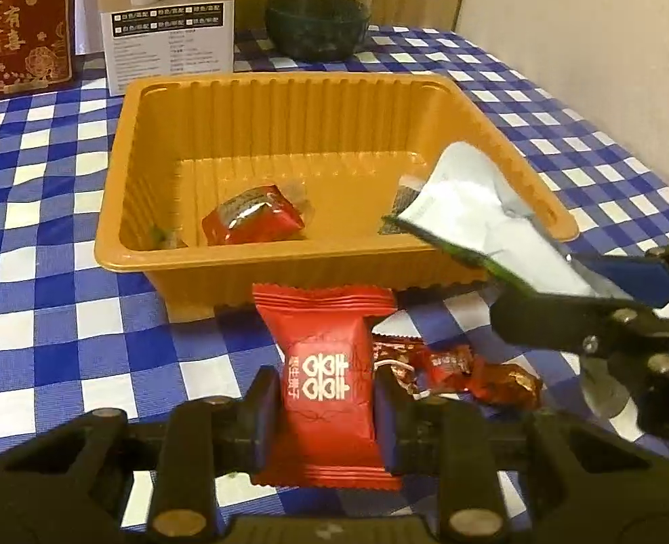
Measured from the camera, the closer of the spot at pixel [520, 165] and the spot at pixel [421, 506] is the spot at pixel [421, 506].
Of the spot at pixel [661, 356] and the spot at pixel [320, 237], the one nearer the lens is the spot at pixel [661, 356].
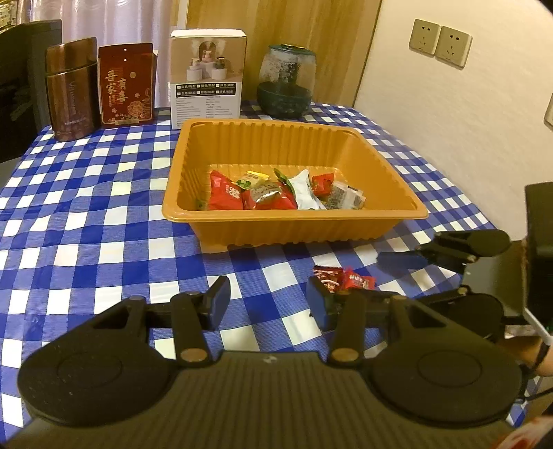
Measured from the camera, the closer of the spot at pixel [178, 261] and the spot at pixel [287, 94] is the spot at pixel [178, 261].
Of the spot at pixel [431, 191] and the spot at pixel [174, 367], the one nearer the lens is the spot at pixel [174, 367].
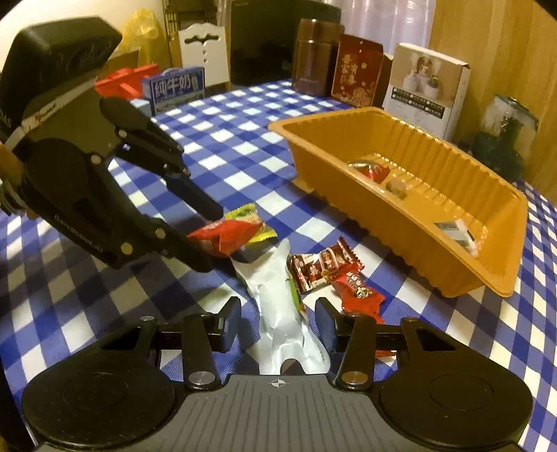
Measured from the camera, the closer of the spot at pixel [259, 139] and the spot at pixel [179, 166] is the spot at pixel [179, 166].
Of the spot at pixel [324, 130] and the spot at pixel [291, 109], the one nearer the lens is the spot at pixel [324, 130].
